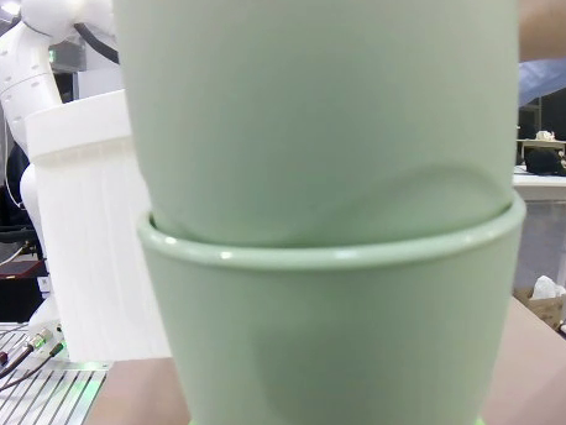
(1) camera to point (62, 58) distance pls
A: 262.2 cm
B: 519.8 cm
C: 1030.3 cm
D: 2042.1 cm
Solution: B
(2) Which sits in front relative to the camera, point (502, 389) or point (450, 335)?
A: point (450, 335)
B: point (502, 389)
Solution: A
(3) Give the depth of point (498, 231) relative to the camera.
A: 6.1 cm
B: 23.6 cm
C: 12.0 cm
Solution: A
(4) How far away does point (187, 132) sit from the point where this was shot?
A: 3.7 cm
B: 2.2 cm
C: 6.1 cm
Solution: C
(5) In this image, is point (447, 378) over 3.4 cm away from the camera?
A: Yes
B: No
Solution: A
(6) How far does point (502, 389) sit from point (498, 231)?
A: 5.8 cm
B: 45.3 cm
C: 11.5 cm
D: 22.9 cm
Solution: B
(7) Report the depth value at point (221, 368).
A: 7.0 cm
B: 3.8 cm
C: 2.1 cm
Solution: A
